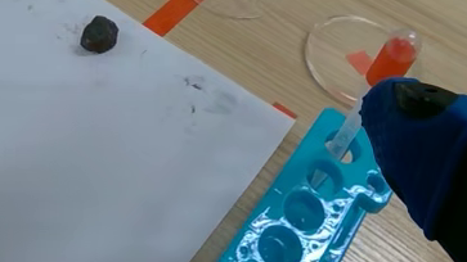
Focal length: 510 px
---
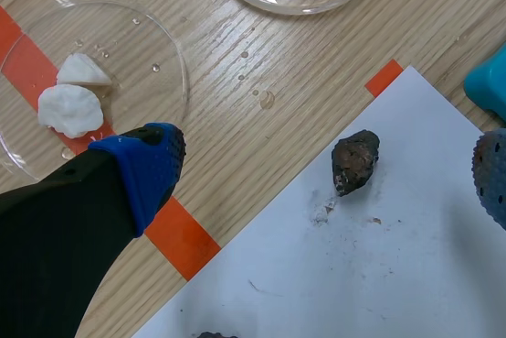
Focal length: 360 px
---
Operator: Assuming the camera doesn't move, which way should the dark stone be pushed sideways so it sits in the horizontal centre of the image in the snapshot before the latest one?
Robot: right
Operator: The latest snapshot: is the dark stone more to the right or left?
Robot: right
